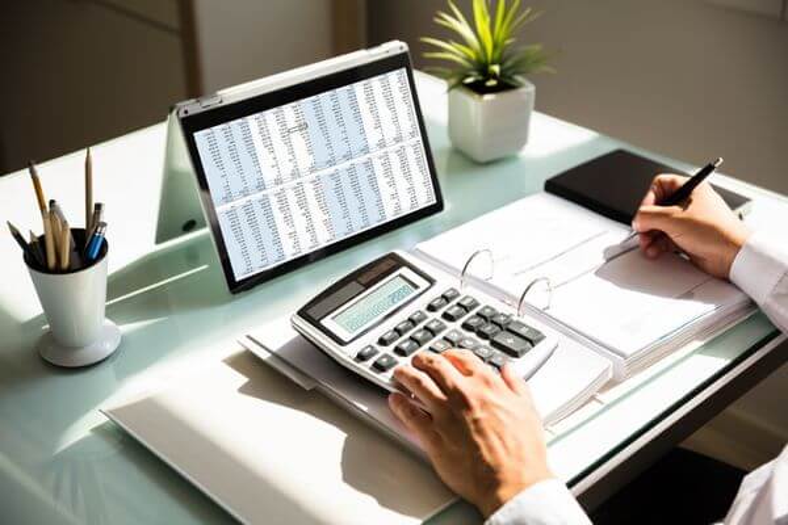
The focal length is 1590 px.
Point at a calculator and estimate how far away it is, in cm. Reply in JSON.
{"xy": [415, 320], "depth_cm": 125.6}
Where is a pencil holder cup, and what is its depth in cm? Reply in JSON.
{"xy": [75, 310], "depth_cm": 125.8}
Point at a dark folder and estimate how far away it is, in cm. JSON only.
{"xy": [619, 184], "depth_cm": 150.3}
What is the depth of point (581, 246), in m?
1.42
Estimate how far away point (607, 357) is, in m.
1.26
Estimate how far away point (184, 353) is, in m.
1.29
